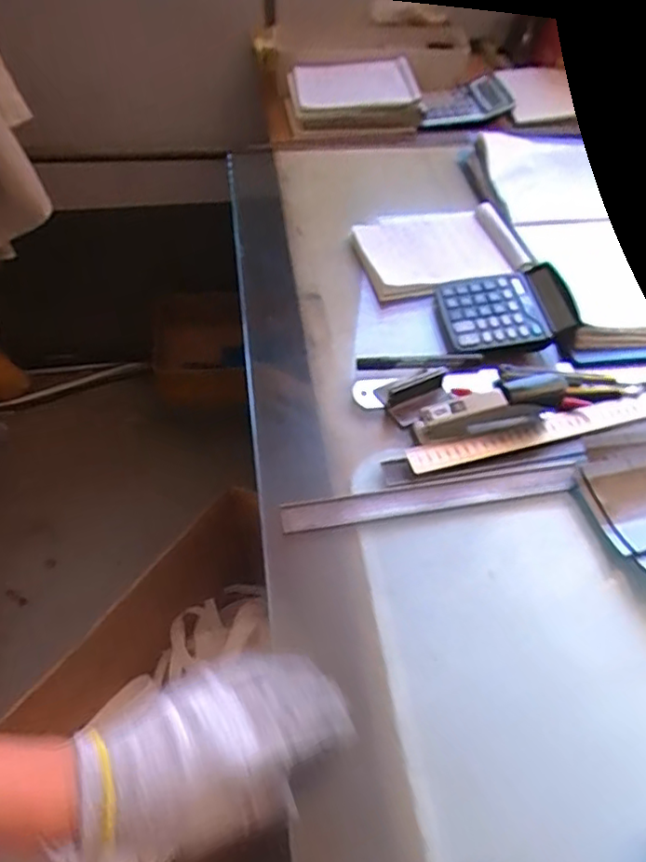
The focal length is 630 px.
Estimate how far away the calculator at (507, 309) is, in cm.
75.5
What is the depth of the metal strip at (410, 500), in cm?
59.5
